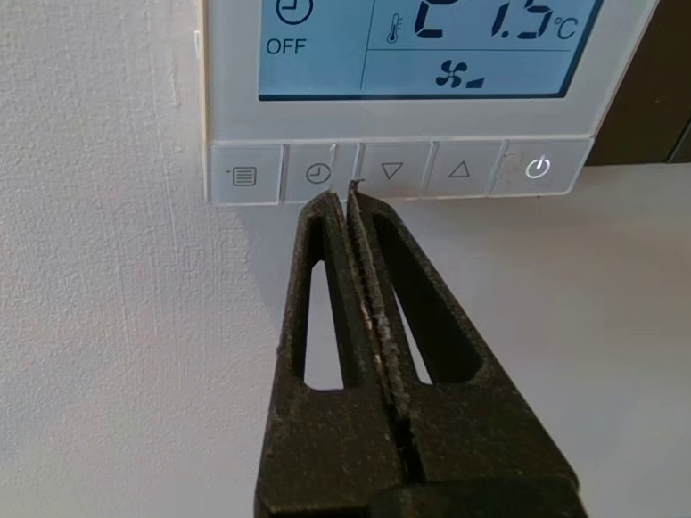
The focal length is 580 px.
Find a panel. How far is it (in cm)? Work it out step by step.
Pixel: (405, 123)
Endpoints: (205, 61), (629, 61)
Apparent size = 629 - 205 = 424 px
Actual size ≈ 8.8 cm
Depth = focal length * actual size / apparent size = 580 * 8.8 / 424 = 12.0 cm
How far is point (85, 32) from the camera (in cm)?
11.9
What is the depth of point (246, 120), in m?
0.117
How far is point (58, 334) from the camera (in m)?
0.171
